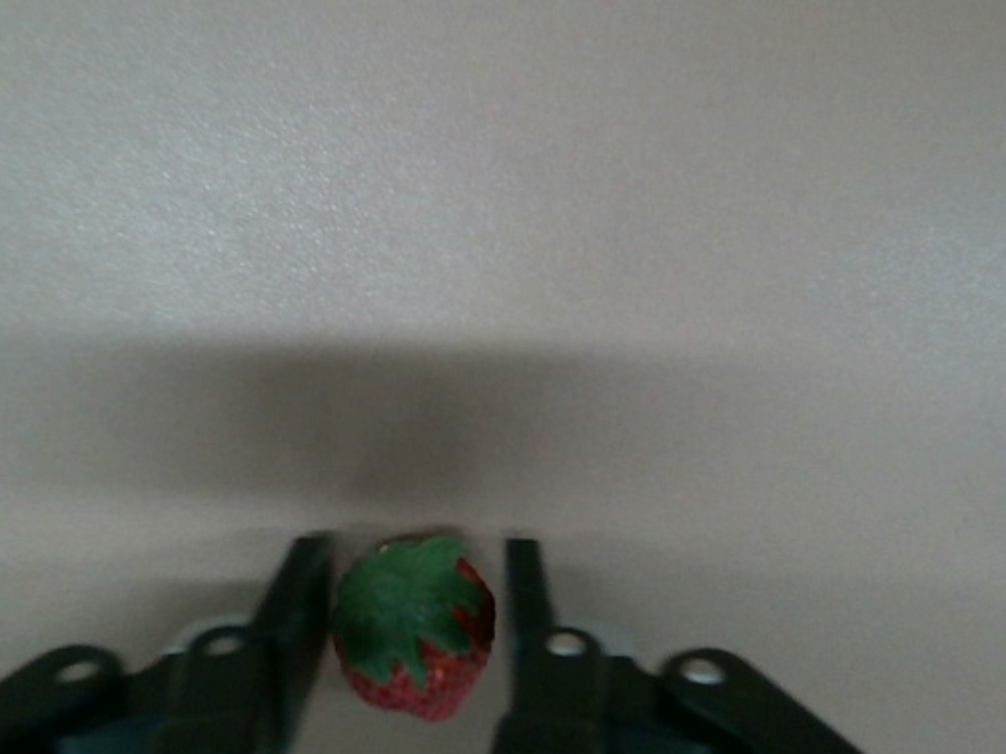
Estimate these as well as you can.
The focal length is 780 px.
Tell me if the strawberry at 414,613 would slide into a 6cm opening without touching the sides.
Yes.
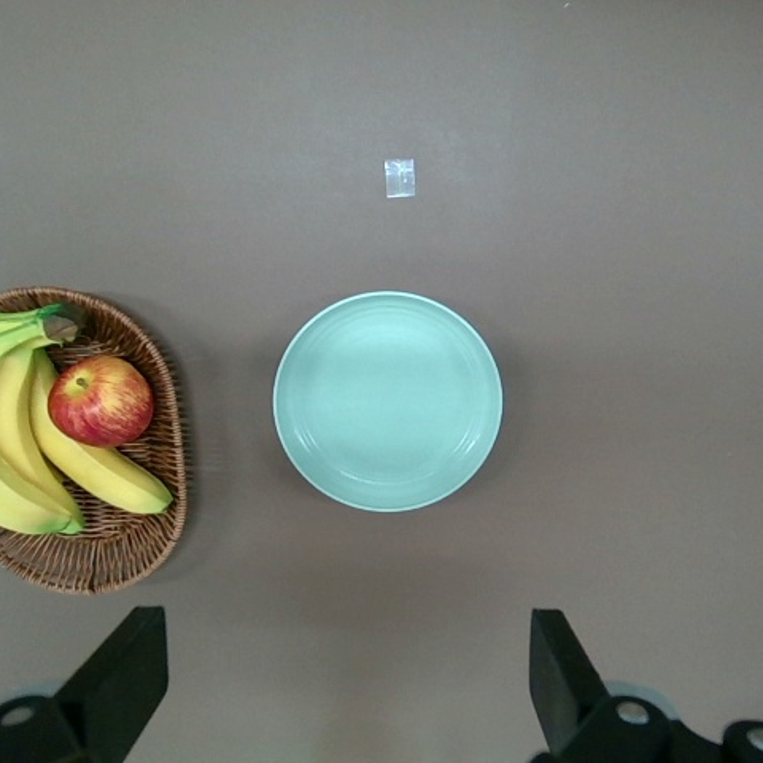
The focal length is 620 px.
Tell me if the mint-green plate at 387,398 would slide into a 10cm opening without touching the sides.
No.
